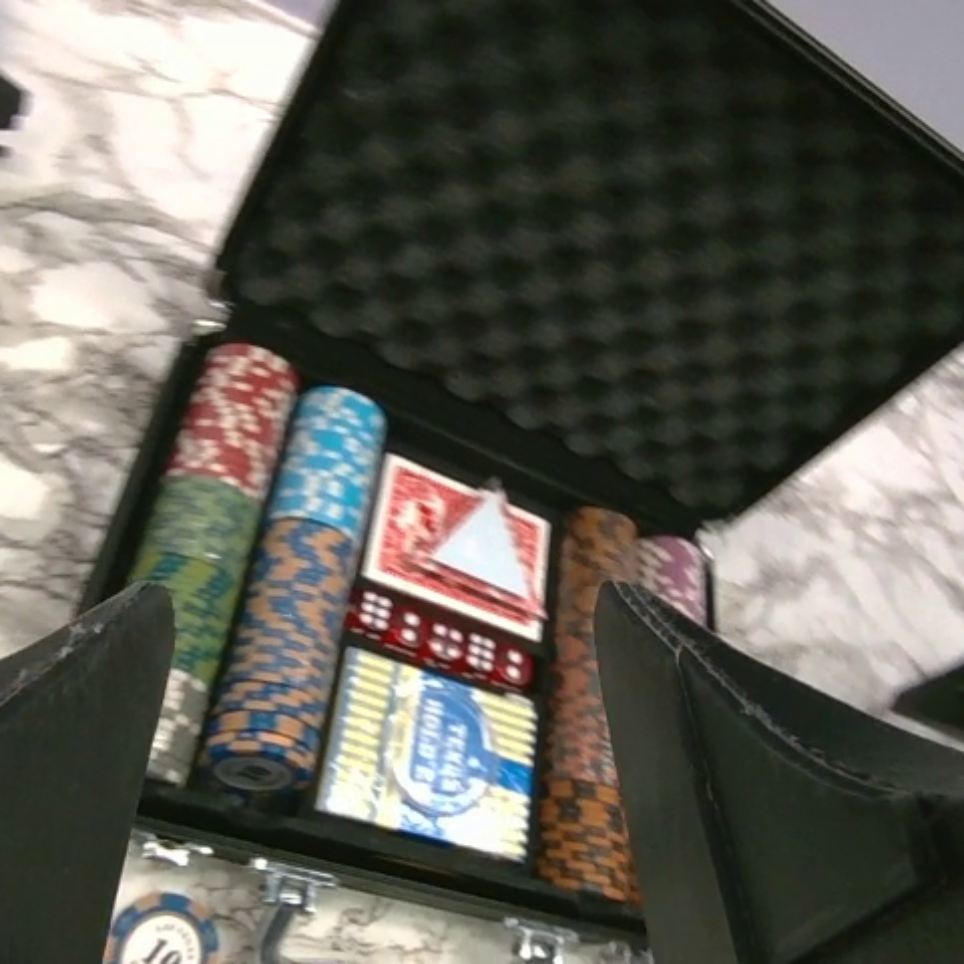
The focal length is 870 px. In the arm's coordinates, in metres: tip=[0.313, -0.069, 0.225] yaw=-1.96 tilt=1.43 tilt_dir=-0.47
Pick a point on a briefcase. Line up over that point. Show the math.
Briefcase: pixel (607, 250)
Spot straight below the gripper: (120, 816)
Gap right in the image: about 0.131 m
Gap up in the image: about 0.210 m
Image right, in the arm's axes = (cos(yaw), sin(yaw)) = (cos(-1.96), sin(-1.96)) = (-0.379, -0.925)
Image up, in the arm's axes = (-sin(yaw), cos(yaw)) = (0.925, -0.379)
Move = gap right * image right + gap up * image up = 0.131 * (-0.379, -0.925) + 0.210 * (0.925, -0.379) = (0.145, -0.201) m
Target = tip + move = (0.313, -0.069) + (0.145, -0.201) = (0.458, -0.270) m
Distance to move = sqrt(0.145^2 + (-0.201)^2) = 0.248 m
Lined up already (within 0.02 m)? 0.248 >= 0.02, so no
